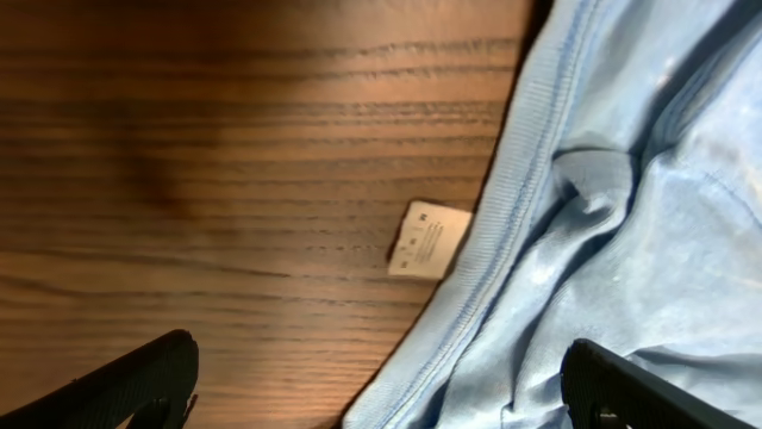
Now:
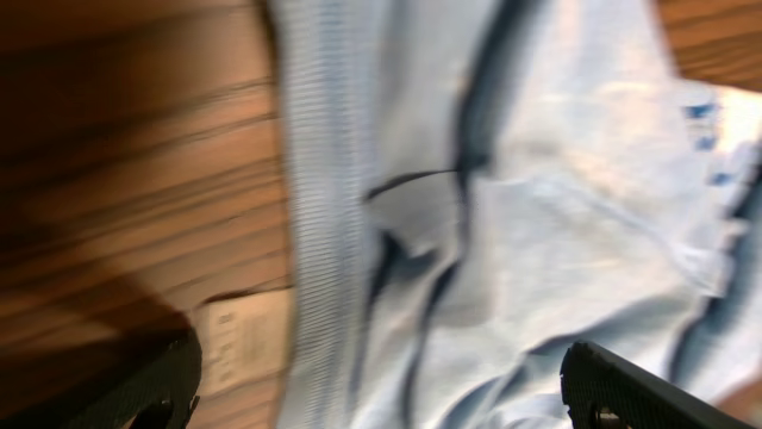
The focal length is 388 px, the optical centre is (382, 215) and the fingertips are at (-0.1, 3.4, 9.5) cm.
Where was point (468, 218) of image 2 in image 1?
[636, 195]
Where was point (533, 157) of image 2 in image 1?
[715, 157]
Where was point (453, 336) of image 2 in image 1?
[582, 304]
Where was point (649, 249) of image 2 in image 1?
out of view
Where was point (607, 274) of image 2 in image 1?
[752, 295]
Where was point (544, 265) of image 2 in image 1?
[692, 262]
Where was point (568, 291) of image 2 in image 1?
[707, 297]
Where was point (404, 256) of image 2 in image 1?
[572, 211]
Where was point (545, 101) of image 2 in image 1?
[740, 111]
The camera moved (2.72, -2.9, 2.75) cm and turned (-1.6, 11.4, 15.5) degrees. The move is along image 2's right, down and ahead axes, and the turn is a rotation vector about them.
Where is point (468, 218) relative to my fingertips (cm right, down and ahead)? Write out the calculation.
Same point in image 1: (636, 195)
Lens distortion: small
Corrected for the turn = (636, 195) rotated by (1.6, -11.4, -15.5) degrees = (525, 135)
Disparity in y = 135 - 218 = -83 px
Pixels from centre = 135 - 215 = -80 px
Depth = (focal length * move down - pixels from centre * move ahead) / disparity = (388 * (-2.9) - (-80) * 2.75) / (-83) = (-1125.2 - (-220)) / (-83) = -905.2 / (-83) = 10.9 cm
Right of the camera = (x - centre x) * depth / focal length = (468 - 382) * 10.9 / 388 = 2.4 cm
Down from the camera = (y - centre y) * depth / focal length = (218 - 215) * 10.9 / 388 = 0.1 cm
Offset = (right, down, depth) - fingertips = (2.4, 0.1, 10.9) - (-0.1, 3.4, 9.5) = (2.5, -3.3, 1.4) cm
Between the fingers? no
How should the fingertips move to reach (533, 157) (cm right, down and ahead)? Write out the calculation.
Same point in image 1: (715, 157)
Lens distortion: small
Corrected for the turn = (715, 157) rotated by (1.6, -11.4, -15.5) degrees = (577, 87)
Disparity in y = 87 - 157 = -70 px
Pixels from centre = 87 - 215 = -128 px
Depth = (focal length * move down - pixels from centre * move ahead) / disparity = (388 * (-2.9) - (-128) * 2.75) / (-70) = (-1125.2 - (-352)) / (-70) = -773.2 / (-70) = 11.0 cm
Right of the camera = (x - centre x) * depth / focal length = (533 - 382) * 11.0 / 388 = 4.3 cm
Down from the camera = (y - centre y) * depth / focal length = (157 - 215) * 11.0 / 388 = -1.6 cm
Offset = (right, down, depth) - fingertips = (4.3, -1.6, 11.0) - (-0.1, 3.4, 9.5) = (4.4, -5.0, 1.5) cm
Between the fingers? no
